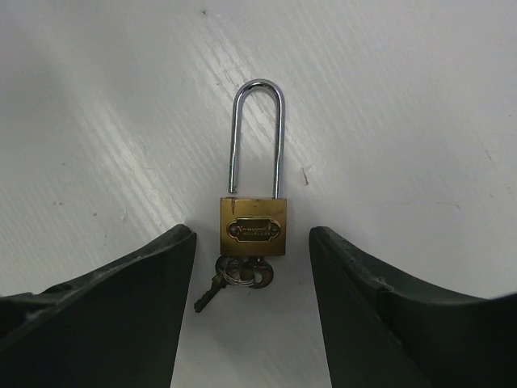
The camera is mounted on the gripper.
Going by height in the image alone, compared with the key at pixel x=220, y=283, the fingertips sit higher.
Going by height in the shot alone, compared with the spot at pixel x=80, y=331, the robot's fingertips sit higher.
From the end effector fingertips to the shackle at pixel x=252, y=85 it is 7 cm.
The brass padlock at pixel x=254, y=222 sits 1 cm from the gripper's fingertips.
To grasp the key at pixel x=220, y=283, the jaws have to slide left.
